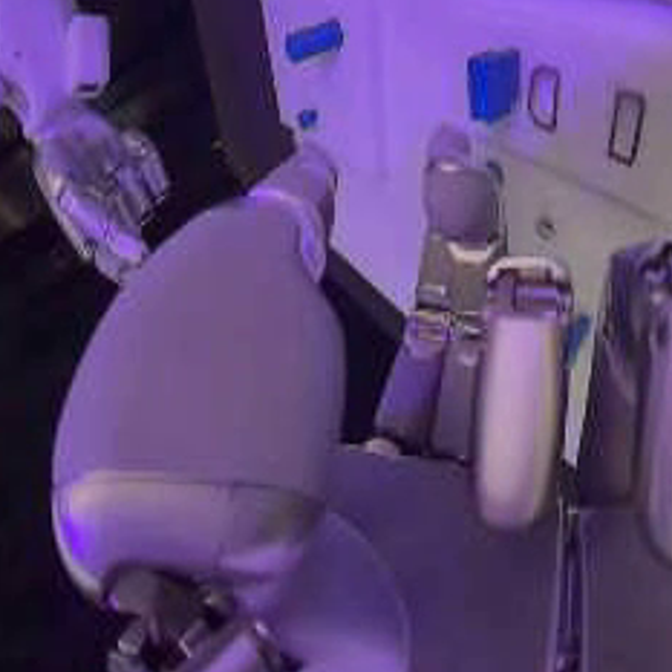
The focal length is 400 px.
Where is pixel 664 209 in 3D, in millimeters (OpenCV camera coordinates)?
(130, -33, 118)

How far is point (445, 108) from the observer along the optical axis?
18.5 centimetres

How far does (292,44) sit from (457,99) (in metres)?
0.109

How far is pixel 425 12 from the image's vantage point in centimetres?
16.3

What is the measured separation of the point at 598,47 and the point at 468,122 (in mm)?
76

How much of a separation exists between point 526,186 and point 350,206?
16.2 cm

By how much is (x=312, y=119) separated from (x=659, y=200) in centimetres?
25.0

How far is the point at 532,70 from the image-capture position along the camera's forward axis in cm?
13.5

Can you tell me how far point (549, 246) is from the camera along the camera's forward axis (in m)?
0.174

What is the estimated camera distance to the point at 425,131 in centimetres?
20.6

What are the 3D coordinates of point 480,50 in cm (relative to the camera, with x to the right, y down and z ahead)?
(6.6, -10.2, 15.0)

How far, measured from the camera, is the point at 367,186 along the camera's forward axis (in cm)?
27.8

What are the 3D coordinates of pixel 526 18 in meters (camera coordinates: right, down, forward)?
(0.079, -0.101, 0.125)

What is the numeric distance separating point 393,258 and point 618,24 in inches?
8.10

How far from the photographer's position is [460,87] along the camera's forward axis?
0.171m

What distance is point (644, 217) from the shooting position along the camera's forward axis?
127mm

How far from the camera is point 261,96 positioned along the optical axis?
35.5 centimetres

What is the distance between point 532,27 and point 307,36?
0.143m
